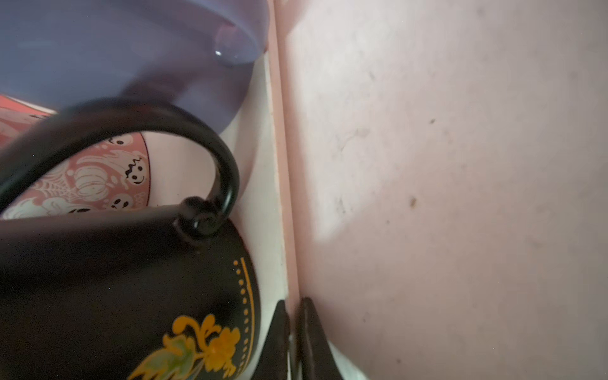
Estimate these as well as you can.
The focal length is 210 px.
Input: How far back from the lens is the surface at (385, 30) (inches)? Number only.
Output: 2.8
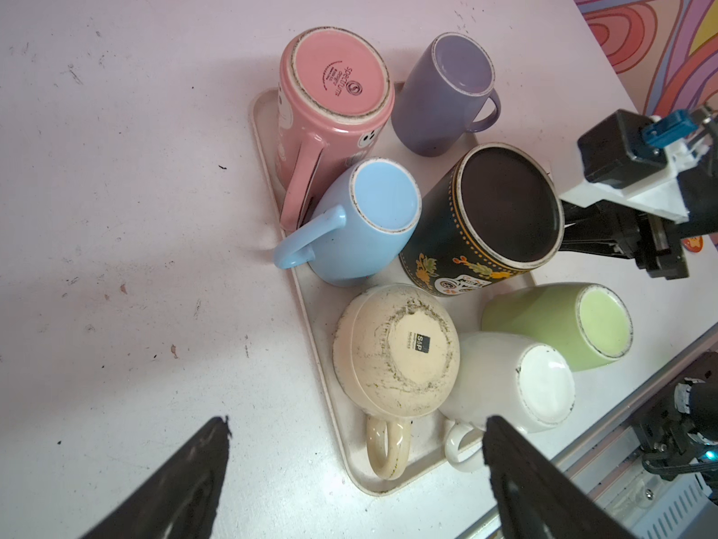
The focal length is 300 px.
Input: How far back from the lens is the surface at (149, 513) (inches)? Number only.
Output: 2.4
